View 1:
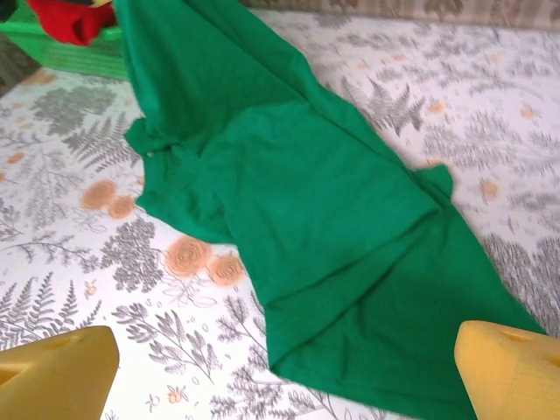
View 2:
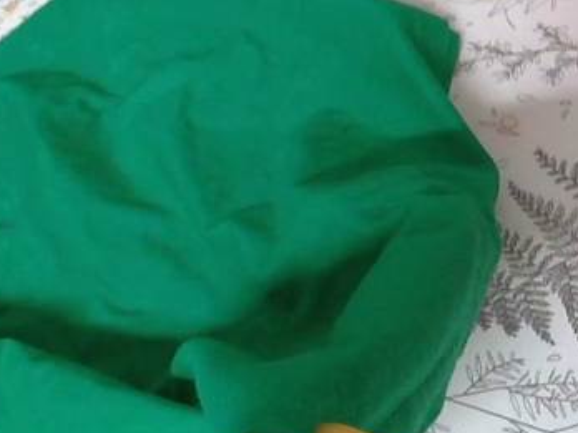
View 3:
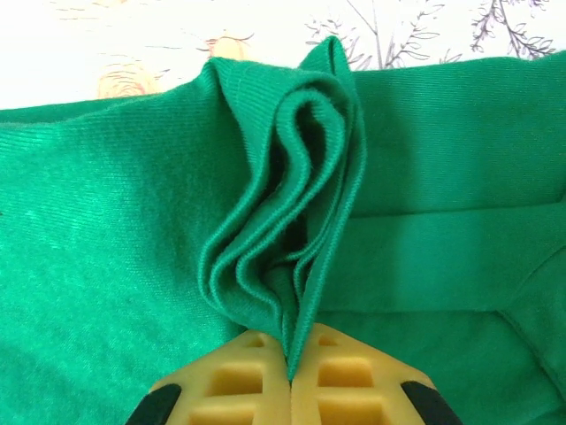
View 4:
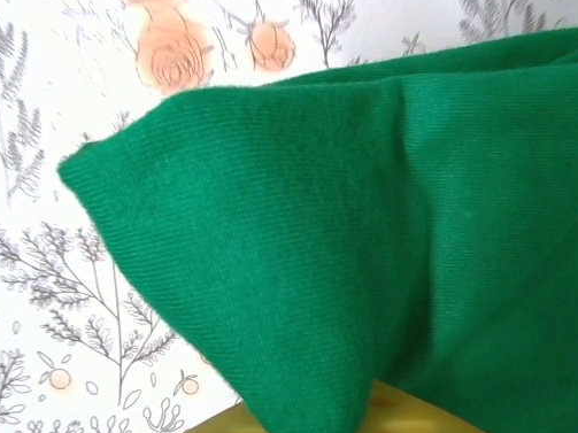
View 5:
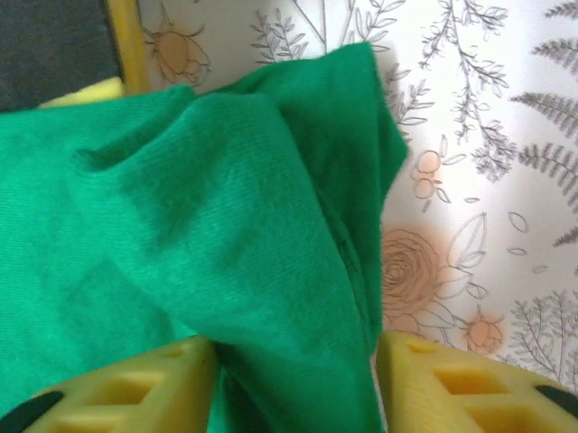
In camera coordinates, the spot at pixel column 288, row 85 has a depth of 4.6 inches.
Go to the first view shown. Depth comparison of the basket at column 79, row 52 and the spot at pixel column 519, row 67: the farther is the basket at column 79, row 52.
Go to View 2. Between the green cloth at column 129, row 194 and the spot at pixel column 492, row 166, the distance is 7.4 inches.
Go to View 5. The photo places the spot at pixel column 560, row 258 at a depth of 6.1 inches.
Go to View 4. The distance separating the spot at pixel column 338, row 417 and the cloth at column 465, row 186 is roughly 2.4 inches.
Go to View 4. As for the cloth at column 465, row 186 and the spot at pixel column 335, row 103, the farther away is the cloth at column 465, row 186.
